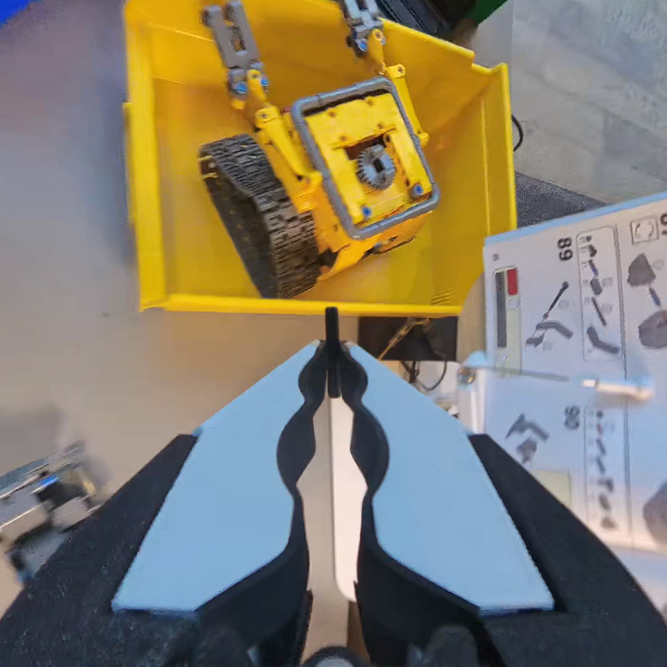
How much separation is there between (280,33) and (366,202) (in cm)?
14.6

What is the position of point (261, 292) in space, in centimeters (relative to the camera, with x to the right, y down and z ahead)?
(-6.1, -3.0, 39.5)

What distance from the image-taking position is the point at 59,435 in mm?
322

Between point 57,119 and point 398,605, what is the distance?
0.409 metres

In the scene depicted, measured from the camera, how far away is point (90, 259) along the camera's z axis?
0.351 meters

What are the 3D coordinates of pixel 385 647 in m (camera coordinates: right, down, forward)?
(0.047, 0.290, 0.377)

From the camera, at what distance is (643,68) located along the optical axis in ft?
6.160

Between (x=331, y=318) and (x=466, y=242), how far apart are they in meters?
0.327

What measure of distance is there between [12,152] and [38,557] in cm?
27.8

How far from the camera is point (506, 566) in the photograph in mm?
64

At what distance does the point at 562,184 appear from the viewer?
5.279ft

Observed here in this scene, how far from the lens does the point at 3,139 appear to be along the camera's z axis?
341 mm

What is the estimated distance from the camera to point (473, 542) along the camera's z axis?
0.223 feet

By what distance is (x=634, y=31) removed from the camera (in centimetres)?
187.5

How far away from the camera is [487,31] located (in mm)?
558

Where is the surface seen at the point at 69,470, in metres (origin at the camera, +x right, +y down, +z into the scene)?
(-0.191, 0.103, 0.320)
